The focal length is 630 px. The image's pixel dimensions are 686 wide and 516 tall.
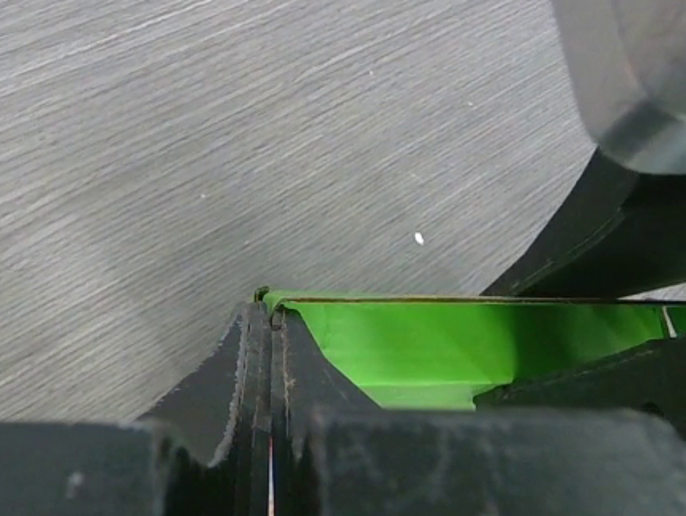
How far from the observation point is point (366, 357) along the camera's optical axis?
0.537ft

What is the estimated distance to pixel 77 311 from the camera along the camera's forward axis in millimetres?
214

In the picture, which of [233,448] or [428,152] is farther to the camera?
[428,152]

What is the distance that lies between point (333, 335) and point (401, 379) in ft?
0.075

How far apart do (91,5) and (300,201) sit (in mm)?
122

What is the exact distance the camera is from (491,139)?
0.310 m

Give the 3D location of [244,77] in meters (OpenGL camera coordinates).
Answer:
(-0.043, 0.079, -0.271)

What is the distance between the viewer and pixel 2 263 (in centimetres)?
21.0

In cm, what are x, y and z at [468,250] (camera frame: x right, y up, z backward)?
(5.5, 0.3, -28.5)

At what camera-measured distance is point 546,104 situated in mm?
332

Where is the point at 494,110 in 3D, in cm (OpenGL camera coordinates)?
(7.5, 7.3, -31.7)

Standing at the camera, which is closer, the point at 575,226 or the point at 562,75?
the point at 575,226

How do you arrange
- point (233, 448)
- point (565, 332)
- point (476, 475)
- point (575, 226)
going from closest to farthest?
point (476, 475) → point (233, 448) → point (575, 226) → point (565, 332)

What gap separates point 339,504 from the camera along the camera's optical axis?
33 mm

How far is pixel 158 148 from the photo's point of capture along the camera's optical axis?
0.245 meters

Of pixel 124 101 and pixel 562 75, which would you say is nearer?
pixel 124 101

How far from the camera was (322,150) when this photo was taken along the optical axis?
0.897ft

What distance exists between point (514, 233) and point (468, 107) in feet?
0.218

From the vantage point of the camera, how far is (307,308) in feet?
0.512

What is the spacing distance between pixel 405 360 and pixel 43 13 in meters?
0.205

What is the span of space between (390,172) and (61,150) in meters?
0.139

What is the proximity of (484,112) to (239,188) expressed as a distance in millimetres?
135

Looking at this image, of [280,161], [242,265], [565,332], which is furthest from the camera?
[280,161]
